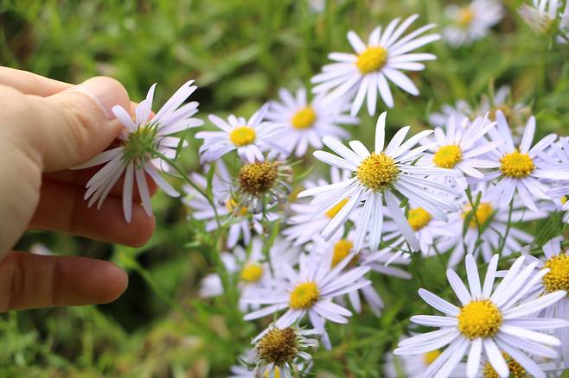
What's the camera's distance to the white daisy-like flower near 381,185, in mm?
246 millimeters.
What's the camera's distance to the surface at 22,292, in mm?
278 millimeters.
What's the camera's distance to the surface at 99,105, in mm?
246 millimeters.
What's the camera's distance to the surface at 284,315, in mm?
272 millimeters.
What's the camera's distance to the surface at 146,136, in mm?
252 millimeters.
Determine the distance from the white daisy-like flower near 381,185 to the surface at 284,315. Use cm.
5.2 centimeters.
